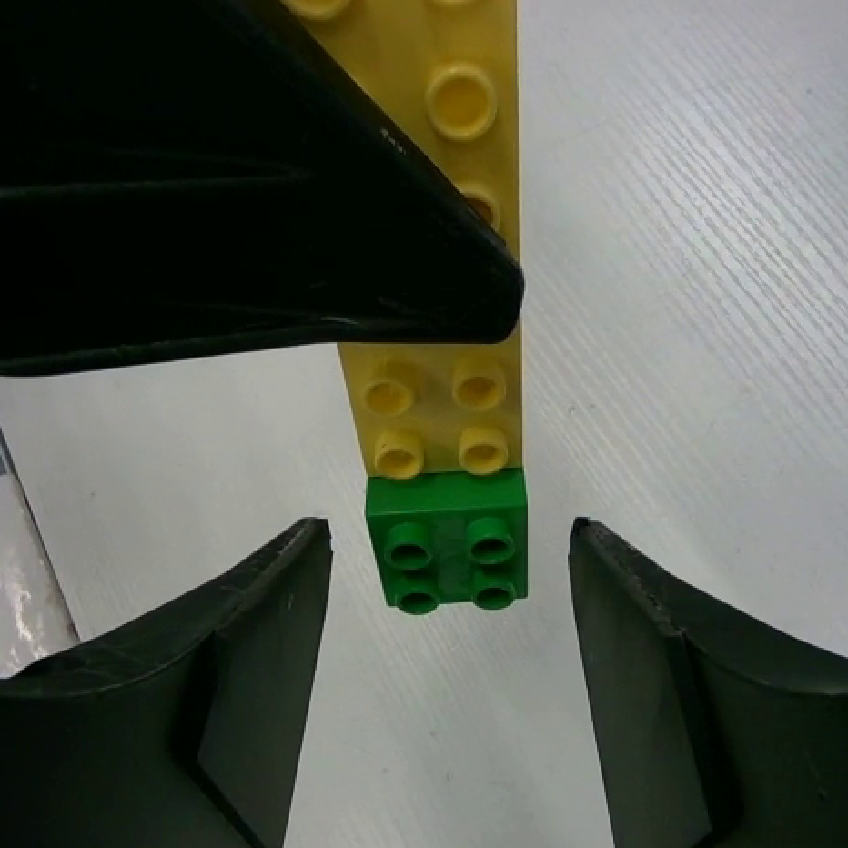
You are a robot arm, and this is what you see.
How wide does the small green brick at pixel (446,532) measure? ~29 millimeters
